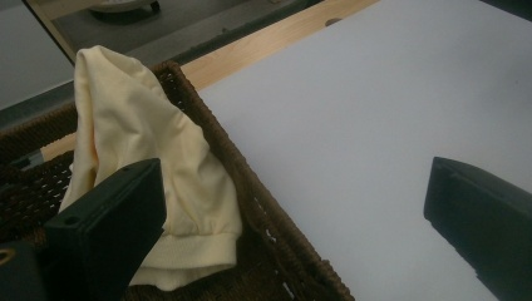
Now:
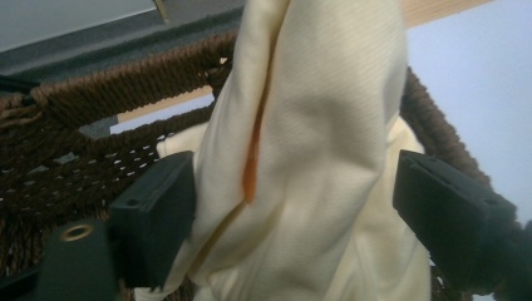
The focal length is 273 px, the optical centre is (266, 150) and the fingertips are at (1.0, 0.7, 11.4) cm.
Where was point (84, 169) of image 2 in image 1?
[19, 195]
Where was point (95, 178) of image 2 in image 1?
[29, 202]
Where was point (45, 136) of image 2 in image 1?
out of view
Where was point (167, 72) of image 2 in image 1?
[63, 118]
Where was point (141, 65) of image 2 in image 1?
[45, 117]
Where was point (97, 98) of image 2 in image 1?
[20, 140]
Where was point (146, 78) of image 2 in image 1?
[50, 124]
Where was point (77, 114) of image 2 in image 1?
[8, 153]
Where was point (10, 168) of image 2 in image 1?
out of view
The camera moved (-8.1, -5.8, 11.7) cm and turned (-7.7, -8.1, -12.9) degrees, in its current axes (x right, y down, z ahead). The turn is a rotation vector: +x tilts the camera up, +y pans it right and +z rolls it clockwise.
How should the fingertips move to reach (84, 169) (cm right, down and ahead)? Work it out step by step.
Same point in image 1: (19, 195)
Lens distortion: small
Corrected for the turn = (19, 195) rotated by (7.7, 8.1, 12.9) degrees = (82, 109)
Parallax in y = 109 - 169 = -60 px
Pixels from centre = 109 - 150 = -41 px
Depth = (focal length * move down - pixels from centre * move ahead) / parallax = (273 * (-5.8) - (-41) * 11.7) / (-60) = (-1583.4 - (-479.7)) / (-60) = -1103.7 / (-60) = 18.4 cm
Right of the camera = (x - centre x) * depth / focal length = (84 - 266) * 18.4 / 273 = -12.3 cm
Down from the camera = (y - centre y) * depth / focal length = (169 - 150) * 18.4 / 273 = 1.3 cm
From the fingertips = (right, down, depth) - fingertips = (-12.3, 1.3, 18.4) - (1.0, 0.7, 11.4) = (-13.3, 0.6, 7.0) cm
Is that point where the fingertips would close? no
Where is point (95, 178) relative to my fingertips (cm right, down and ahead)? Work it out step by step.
Same point in image 1: (29, 202)
Lens distortion: small
Corrected for the turn = (29, 202) rotated by (7.7, 8.1, 12.9) degrees = (89, 117)
Parallax in y = 117 - 178 = -61 px
Pixels from centre = 117 - 150 = -33 px
Depth = (focal length * move down - pixels from centre * move ahead) / parallax = (273 * (-5.8) - (-33) * 11.7) / (-61) = (-1583.4 - (-386.1)) / (-61) = -1197.3 / (-61) = 19.6 cm
Right of the camera = (x - centre x) * depth / focal length = (95 - 266) * 19.6 / 273 = -12.3 cm
Down from the camera = (y - centre y) * depth / focal length = (178 - 150) * 19.6 / 273 = 2.0 cm
From the fingertips = (right, down, depth) - fingertips = (-12.3, 2.0, 19.6) - (1.0, 0.7, 11.4) = (-13.3, 1.3, 8.2) cm
Is that point where the fingertips would close? no
